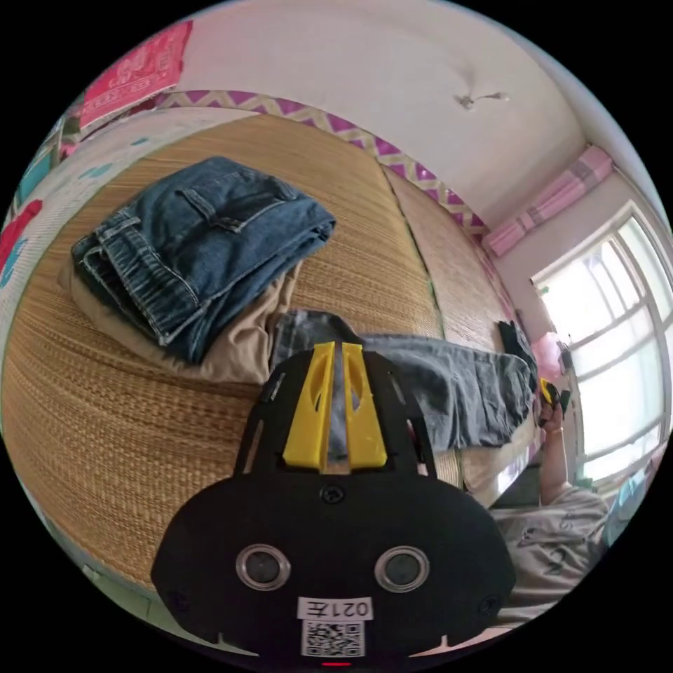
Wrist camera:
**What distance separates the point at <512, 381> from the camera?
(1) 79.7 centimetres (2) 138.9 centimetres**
1

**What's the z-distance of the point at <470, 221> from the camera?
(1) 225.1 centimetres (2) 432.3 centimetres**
1

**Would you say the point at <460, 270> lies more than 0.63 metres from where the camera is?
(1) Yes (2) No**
1

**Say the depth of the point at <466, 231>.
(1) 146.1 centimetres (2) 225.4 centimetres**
2

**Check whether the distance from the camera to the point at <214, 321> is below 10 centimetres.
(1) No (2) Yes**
1

